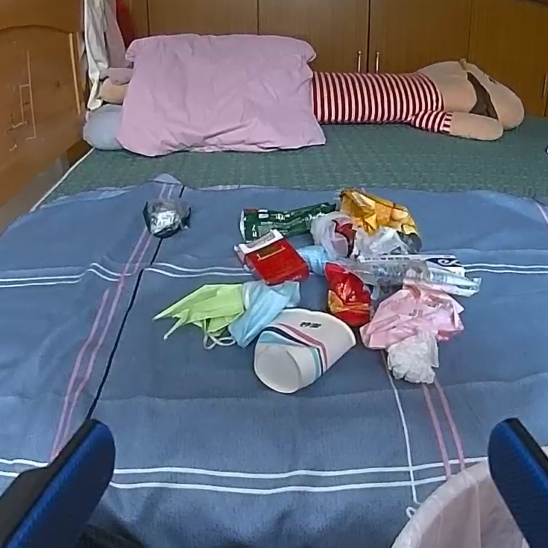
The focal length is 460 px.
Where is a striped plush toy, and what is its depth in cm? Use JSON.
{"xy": [416, 100], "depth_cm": 119.8}
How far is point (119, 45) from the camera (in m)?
1.164
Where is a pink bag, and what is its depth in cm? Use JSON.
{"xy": [412, 314], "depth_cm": 44.5}
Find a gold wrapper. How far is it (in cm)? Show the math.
Pixel: (375, 212)
Endpoints: (339, 205), (418, 232)
Apparent size = √((418 - 339)² + (232 - 205)²) = 83 px
True size ≈ 11.2 cm
Distance = focal length · true size / apparent size = 460 · 11.2 / 83 = 62.1 cm
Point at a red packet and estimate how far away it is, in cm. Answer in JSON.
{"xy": [274, 260], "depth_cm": 55.4}
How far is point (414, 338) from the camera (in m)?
0.434
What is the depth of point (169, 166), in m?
0.946
